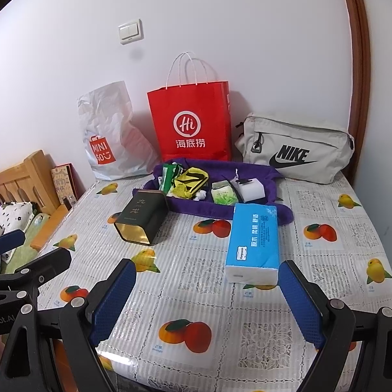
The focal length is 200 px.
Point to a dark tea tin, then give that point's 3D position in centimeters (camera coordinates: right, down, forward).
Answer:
[142, 217], at (-11.3, 4.4, 40.3)

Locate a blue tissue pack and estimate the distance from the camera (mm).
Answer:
[252,242], 316 mm

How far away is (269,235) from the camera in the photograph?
0.32 m

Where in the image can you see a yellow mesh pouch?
(189, 181)

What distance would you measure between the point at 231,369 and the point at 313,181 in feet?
1.75

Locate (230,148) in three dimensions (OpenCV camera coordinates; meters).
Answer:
(0.112, -0.160, 0.642)

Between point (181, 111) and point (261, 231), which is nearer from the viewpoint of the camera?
point (261, 231)

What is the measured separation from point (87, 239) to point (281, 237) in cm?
47.3

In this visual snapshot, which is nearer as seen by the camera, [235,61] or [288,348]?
[288,348]

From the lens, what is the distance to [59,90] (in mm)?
660

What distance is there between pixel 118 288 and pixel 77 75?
0.91m

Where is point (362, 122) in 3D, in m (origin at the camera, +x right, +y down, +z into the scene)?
(0.604, -0.284, 0.505)

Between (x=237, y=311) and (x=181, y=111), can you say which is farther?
(x=181, y=111)

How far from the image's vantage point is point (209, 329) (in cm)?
25.8

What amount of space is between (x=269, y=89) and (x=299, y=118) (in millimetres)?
158

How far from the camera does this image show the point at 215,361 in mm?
213

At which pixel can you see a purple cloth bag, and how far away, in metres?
[203, 207], 0.461 metres

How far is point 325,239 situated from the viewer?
35.7cm

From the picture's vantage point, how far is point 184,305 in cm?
29.7

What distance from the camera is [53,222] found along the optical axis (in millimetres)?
850

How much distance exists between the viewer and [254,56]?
0.52m
